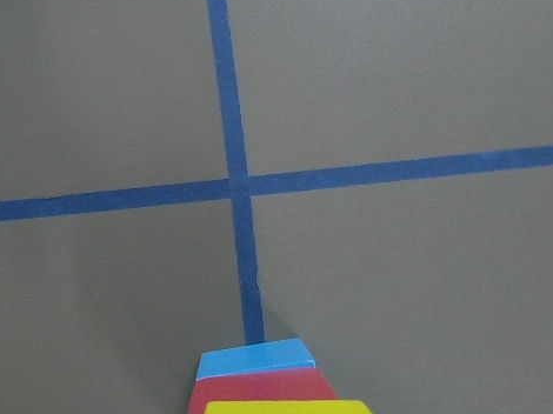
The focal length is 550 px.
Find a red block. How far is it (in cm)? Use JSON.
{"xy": [304, 384], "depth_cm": 20.4}
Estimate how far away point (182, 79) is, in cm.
27.7
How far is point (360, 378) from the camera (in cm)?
26.9
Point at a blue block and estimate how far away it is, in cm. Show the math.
Position in the image: (282, 354)
Opposite edges: (198, 364), (308, 352)
Size in pixels = √((308 − 198)² + (364 − 352)²) = 111 px
True size ≈ 5.0 cm
Distance from the camera = focal length × true size ÷ size in pixels = 550 × 5.0 ÷ 111 = 24.8 cm
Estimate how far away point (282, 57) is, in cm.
27.7
